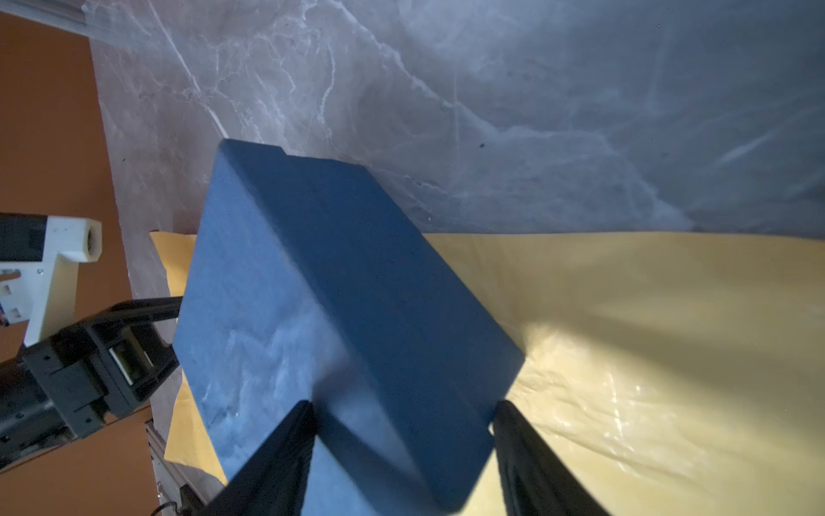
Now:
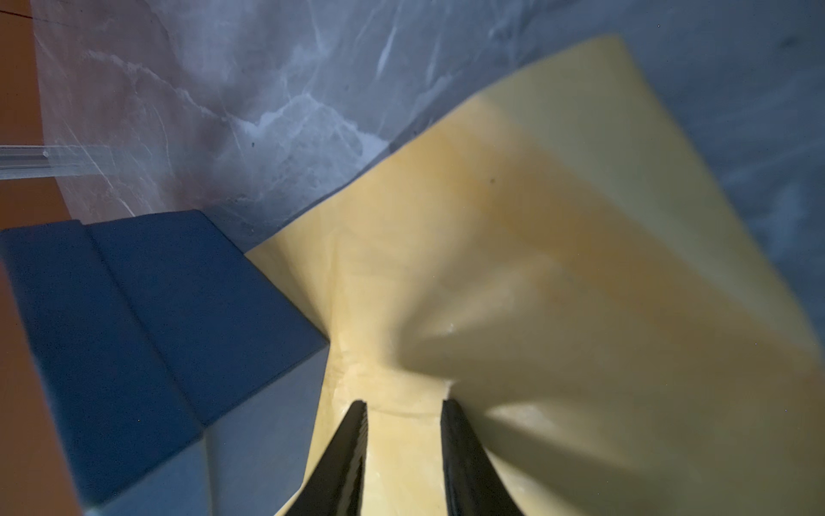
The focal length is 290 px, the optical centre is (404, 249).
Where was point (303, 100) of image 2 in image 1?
[591, 139]
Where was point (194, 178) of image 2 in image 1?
[358, 137]
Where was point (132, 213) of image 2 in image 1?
[222, 129]
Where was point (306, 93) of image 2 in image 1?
[599, 134]
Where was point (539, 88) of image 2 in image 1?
out of view
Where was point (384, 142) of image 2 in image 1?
[689, 221]
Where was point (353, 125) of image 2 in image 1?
[653, 190]
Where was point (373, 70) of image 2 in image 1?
[714, 156]
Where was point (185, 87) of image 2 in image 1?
[398, 49]
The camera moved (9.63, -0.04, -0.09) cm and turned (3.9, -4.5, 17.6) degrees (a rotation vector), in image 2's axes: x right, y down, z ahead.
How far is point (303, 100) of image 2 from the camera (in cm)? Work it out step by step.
Match in image 1: (591, 139)
Lens distortion: small, but non-square pixels can throw off triangulation
Depth ~ 10.2 cm
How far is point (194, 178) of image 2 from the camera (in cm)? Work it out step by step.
Match in image 1: (358, 137)
Lens distortion: small
With the camera's turn undone = (358, 137) rotated by (-3.9, 4.5, -17.6) degrees = (354, 175)
Shift in x = 354 - 194 = 160 px
Pixels from centre = 354 - 404 = -50 px
Depth = (focal length * move right - pixels from centre * move ahead) / shift = (290 * 9.63 - (-50) * (-0.09)) / 160 = (2792.7 - 4.5) / 160 = 2788.2 / 160 = 17.4 cm
